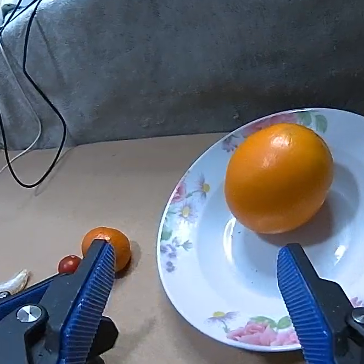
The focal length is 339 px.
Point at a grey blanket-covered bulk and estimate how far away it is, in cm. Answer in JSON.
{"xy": [301, 8], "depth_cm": 20.3}
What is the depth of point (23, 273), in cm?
30.9
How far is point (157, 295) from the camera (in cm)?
24.1
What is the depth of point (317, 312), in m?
0.076
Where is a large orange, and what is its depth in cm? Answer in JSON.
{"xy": [279, 178], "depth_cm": 18.1}
